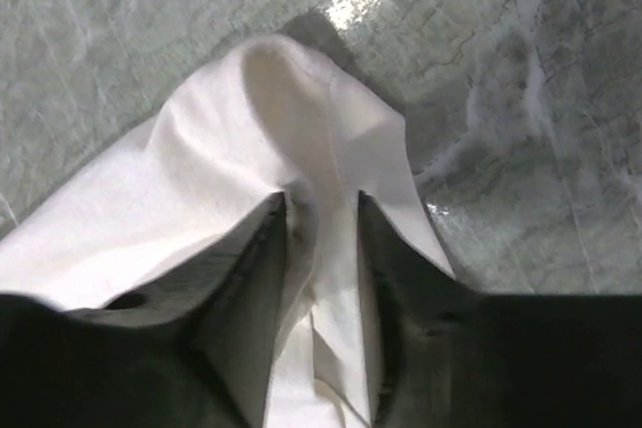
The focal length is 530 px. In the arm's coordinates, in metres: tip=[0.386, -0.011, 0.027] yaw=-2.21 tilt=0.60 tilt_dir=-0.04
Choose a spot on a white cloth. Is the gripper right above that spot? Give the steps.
White cloth: pixel (269, 118)
Where the gripper would land: (324, 201)
Offset right in the picture: about -0.015 m
Offset up in the picture: about 0.024 m
Picture right, in the arm's axes = (cos(yaw), sin(yaw)) = (cos(-2.21), sin(-2.21)) = (-0.597, -0.803)
Picture up, in the arm's axes = (-sin(yaw), cos(yaw)) = (0.803, -0.597)
Move = offset right * picture right + offset up * picture up = -0.015 * (-0.597, -0.803) + 0.024 * (0.803, -0.597) = (0.028, -0.002) m
New position = tip + move = (0.386, -0.011) + (0.028, -0.002) = (0.414, -0.013) m
Distance to move = sqrt(0.028^2 + (-0.002)^2) = 0.028 m
Lined up (within 0.02 m)? 0.028 >= 0.02, so no
